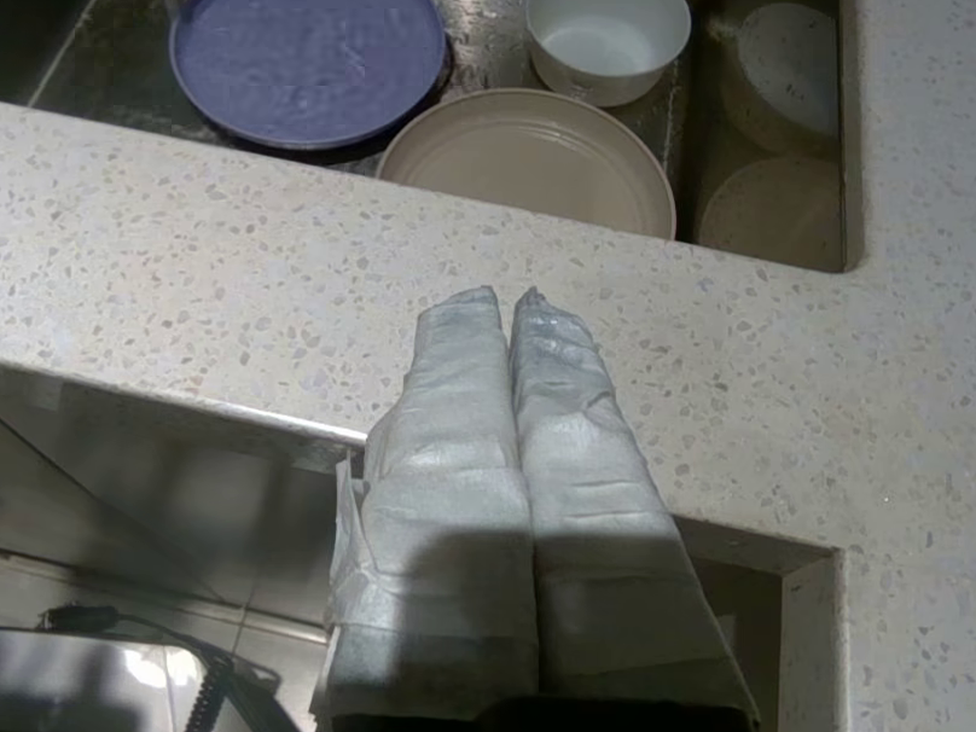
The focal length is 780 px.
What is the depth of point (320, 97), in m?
0.55
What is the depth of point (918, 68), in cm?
31.1
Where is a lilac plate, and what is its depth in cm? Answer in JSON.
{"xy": [309, 45], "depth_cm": 57.2}
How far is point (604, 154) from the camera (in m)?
0.54
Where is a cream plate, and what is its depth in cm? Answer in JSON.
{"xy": [527, 161], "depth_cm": 54.3}
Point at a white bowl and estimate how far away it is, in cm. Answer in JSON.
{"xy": [608, 28], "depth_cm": 59.9}
